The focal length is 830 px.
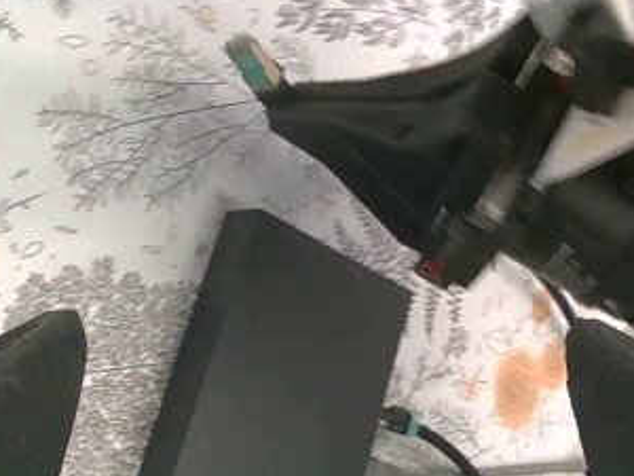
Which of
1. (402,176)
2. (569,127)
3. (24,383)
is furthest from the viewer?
(402,176)

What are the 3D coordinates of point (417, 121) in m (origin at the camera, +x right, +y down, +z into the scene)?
(0.034, -0.039, 0.279)

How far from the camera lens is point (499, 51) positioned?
0.840 ft

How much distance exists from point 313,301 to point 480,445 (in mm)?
170

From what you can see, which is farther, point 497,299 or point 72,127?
point 497,299

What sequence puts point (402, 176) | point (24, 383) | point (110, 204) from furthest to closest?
1. point (110, 204)
2. point (402, 176)
3. point (24, 383)

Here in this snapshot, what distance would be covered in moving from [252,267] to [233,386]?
0.048 meters

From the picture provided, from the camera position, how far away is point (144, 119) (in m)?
0.337

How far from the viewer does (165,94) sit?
344mm

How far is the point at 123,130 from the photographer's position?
0.331 m

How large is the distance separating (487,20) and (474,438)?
0.242 metres

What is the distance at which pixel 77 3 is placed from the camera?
320 mm

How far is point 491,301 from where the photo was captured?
479 millimetres

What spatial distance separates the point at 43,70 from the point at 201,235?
92 mm

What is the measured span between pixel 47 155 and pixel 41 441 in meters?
0.199

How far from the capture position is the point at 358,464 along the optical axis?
0.373m

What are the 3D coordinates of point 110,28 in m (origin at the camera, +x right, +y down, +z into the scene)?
(-0.082, -0.083, 0.329)

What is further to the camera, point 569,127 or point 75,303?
point 75,303

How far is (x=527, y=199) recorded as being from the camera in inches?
9.55

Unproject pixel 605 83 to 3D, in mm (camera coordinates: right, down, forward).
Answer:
(71, -38, 202)

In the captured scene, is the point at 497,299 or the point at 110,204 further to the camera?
the point at 497,299

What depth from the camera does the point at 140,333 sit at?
1.093ft

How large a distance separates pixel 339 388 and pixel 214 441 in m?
0.067
